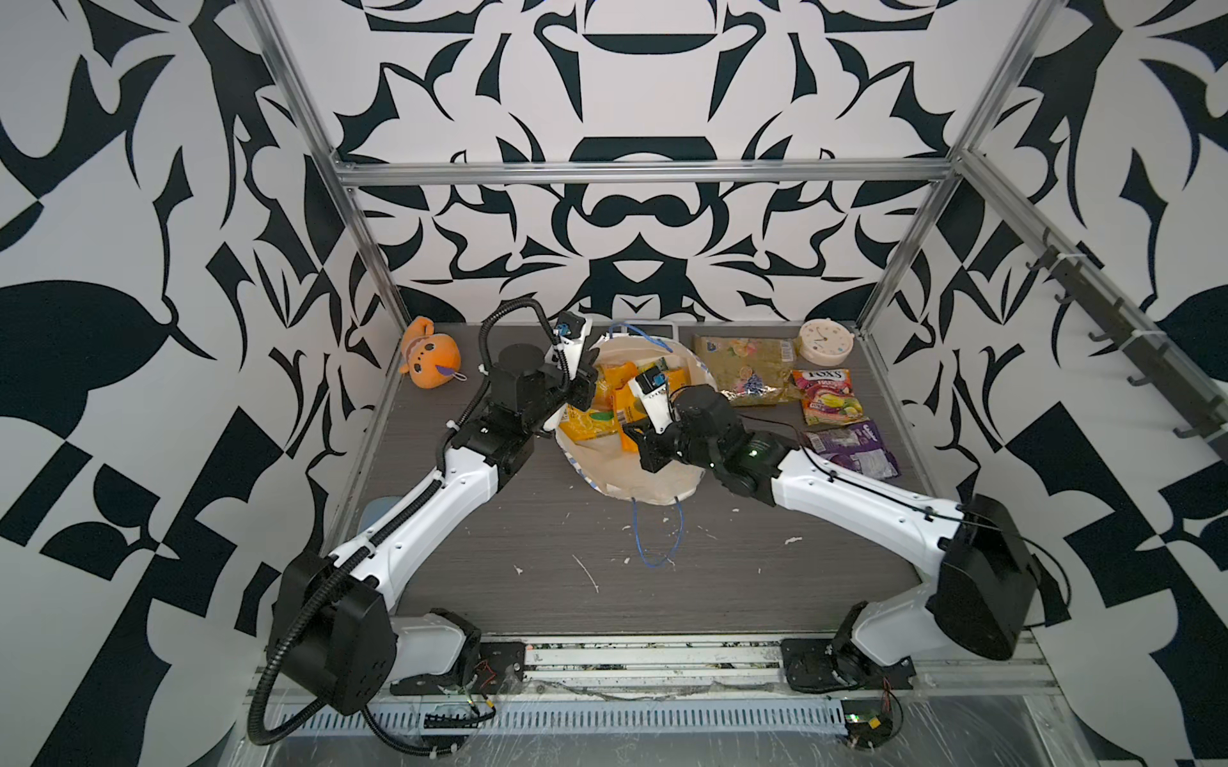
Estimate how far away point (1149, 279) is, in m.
0.613
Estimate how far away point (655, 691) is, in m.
0.739
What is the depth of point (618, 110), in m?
0.882
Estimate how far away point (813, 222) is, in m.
1.064
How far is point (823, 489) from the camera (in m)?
0.527
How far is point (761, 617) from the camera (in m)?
0.808
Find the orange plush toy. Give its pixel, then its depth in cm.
(431, 357), 105.2 cm
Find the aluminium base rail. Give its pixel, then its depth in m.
(604, 684), 0.742 m
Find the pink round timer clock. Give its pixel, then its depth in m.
(824, 342), 1.168 m
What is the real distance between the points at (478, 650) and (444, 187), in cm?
84.4
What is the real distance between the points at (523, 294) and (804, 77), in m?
0.742
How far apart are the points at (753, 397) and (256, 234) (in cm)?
94.5
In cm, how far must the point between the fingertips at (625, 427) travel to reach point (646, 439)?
11.3
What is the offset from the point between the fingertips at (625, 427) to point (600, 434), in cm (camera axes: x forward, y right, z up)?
20.1, -4.7, -3.7
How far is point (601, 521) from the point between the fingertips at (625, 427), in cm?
22.0
